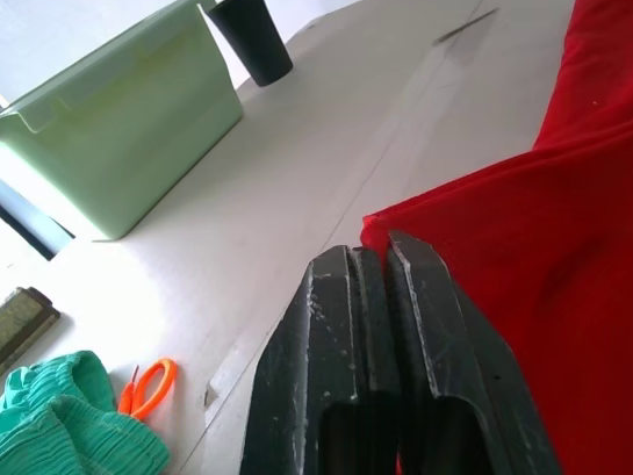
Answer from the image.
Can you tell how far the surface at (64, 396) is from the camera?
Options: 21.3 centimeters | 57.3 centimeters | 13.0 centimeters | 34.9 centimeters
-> 21.3 centimeters
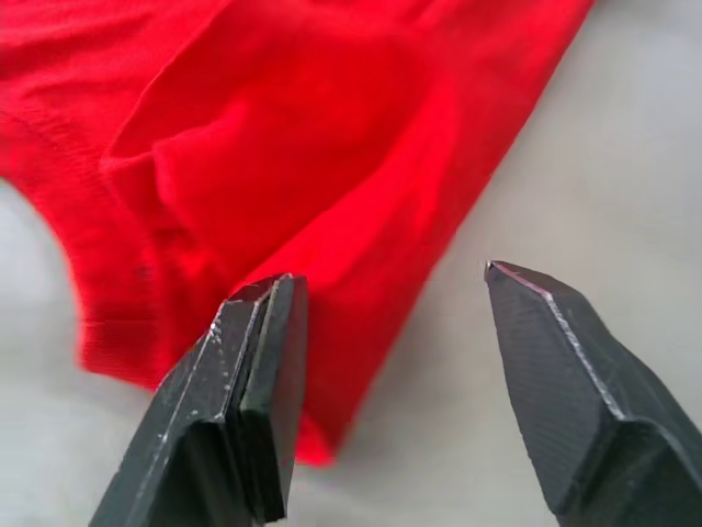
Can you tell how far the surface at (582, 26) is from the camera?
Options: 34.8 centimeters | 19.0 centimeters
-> 19.0 centimeters
